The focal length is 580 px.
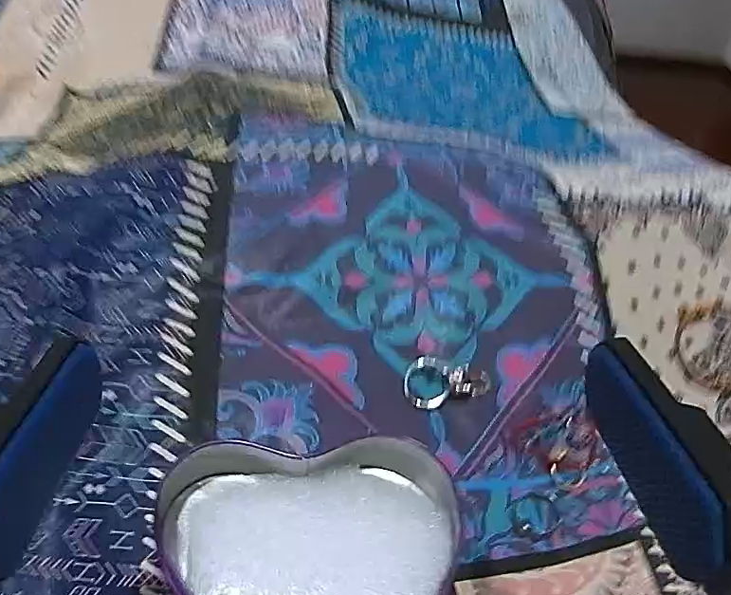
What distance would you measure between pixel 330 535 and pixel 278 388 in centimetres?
7.4

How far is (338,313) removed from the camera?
26.7 centimetres

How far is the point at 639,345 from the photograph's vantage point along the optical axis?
295 mm

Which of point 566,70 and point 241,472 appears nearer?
point 241,472

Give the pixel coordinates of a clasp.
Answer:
(442, 381)

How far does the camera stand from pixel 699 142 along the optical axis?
63.44 inches

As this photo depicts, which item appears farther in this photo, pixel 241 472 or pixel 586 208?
pixel 586 208

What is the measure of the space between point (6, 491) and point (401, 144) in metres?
0.311

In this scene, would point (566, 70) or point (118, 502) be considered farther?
point (566, 70)

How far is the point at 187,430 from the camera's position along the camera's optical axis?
219mm

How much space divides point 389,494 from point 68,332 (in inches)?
5.76

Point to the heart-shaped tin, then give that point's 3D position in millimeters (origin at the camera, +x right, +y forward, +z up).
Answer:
(309, 565), at (-17, 175, -88)

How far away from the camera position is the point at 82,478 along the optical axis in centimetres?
19.9

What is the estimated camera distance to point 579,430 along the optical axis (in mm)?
261

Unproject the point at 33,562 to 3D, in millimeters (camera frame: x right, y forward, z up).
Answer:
(-119, 177, -106)

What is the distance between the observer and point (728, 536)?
0.214ft

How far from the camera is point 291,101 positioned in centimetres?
38.7

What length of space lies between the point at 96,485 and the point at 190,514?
0.048 m

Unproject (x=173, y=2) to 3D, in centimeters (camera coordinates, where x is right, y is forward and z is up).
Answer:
(-20.1, 52.3, 29.8)
